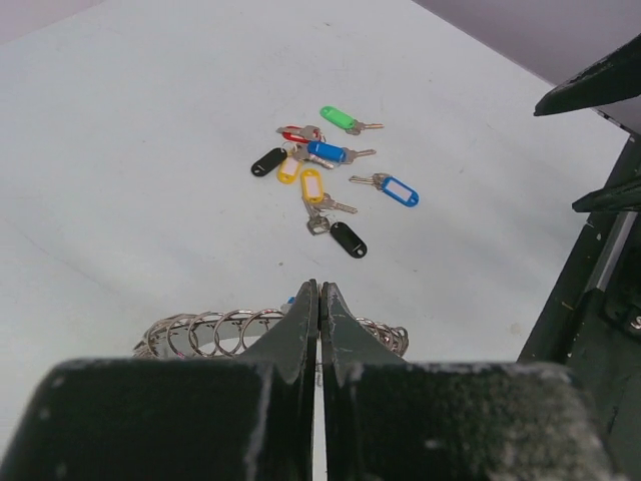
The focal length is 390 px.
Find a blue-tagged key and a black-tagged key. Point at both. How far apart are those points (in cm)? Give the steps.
Blue-tagged key: at (331, 152), depth ≈ 46.7 cm
Black-tagged key: at (342, 232), depth ≈ 42.5 cm
Offset in the image plane ≈ 9.7 cm
Depth offset = 46.7 - 42.5 = 4.2 cm
Straight-line distance = √(offset in the image plane² + depth offset²) = √(9.7² + 4.2²) = 10.6 cm
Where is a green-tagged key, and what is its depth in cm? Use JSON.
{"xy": [331, 114], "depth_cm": 50.5}
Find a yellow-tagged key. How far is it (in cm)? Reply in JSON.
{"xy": [310, 177], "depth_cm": 45.3}
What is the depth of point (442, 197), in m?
0.48
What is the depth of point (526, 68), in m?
0.68
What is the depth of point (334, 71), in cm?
54.8
